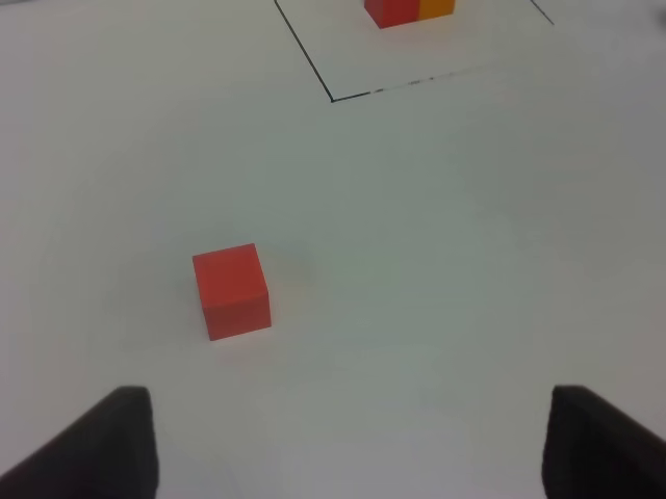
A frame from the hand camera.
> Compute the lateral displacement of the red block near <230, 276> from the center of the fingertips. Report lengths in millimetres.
Left by 68 mm
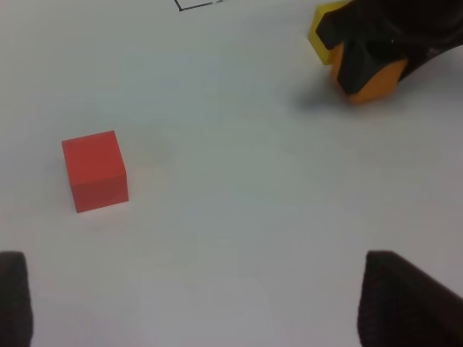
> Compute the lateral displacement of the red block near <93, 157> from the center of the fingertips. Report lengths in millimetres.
Left by 68 mm
